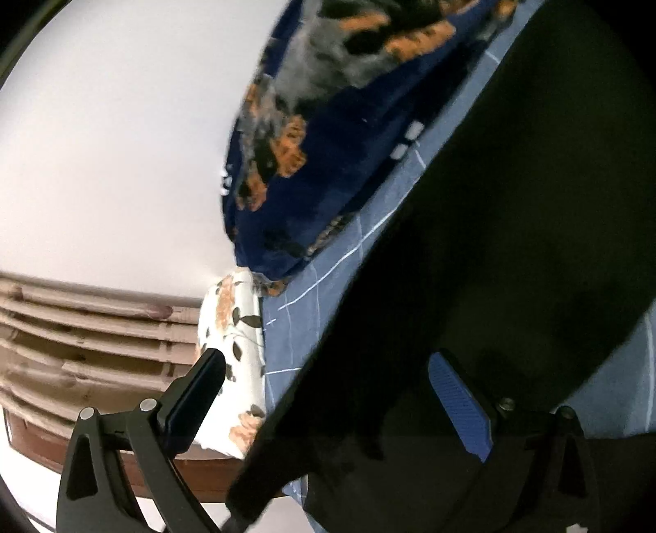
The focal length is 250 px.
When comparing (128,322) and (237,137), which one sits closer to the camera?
(237,137)

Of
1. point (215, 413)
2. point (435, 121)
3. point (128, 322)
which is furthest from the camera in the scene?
point (128, 322)

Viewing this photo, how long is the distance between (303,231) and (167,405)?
288mm

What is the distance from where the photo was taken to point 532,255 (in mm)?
118

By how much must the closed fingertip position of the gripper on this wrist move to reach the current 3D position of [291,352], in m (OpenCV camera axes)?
(-0.067, 0.099, 0.324)

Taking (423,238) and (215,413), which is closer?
(423,238)

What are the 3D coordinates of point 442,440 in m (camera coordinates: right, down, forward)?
(0.088, 0.123, 0.150)

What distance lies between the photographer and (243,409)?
23.16 inches

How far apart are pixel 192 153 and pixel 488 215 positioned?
1.562 feet

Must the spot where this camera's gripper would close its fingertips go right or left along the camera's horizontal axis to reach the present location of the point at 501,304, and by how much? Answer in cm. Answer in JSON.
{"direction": "right", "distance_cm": 11.1}

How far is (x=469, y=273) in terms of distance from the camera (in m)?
0.158

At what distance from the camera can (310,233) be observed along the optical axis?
33.1 cm

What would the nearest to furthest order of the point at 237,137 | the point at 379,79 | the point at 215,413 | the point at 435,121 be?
the point at 379,79 → the point at 435,121 → the point at 237,137 → the point at 215,413

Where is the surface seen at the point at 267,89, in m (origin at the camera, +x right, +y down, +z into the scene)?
(-0.077, -0.241, 0.250)

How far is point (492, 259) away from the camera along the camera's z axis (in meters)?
0.144

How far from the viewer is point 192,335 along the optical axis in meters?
0.939

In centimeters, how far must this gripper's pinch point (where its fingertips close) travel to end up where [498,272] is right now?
11.9

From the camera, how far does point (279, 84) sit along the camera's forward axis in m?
0.219

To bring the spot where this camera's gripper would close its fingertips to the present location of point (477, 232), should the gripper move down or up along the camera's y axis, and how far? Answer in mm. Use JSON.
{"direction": "up", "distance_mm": 70}

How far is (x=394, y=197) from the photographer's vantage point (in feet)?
0.783

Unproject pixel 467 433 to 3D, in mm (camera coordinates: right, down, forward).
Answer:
(49, 54, 66)

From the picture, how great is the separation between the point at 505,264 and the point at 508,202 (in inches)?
1.68

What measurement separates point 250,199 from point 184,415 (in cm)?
33.2

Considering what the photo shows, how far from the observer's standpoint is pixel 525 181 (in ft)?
0.397

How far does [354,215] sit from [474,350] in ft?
0.683

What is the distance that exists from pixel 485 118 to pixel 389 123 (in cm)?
8.5

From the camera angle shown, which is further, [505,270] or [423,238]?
[423,238]
